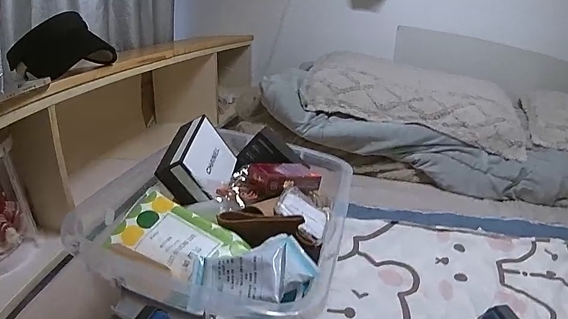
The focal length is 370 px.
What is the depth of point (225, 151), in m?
0.535
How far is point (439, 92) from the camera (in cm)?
103.7
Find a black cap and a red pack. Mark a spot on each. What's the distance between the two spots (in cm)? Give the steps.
Black cap: at (61, 41), depth ≈ 49.2 cm
Red pack: at (267, 179), depth ≈ 47.1 cm
Offset across the image ≈ 47.6 cm
Depth offset = 49.2 − 47.1 = 2.1 cm
Straight-line distance = √(offset across the image² + depth offset²) = √(47.6² + 2.1²) = 47.6 cm
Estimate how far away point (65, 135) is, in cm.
78.0
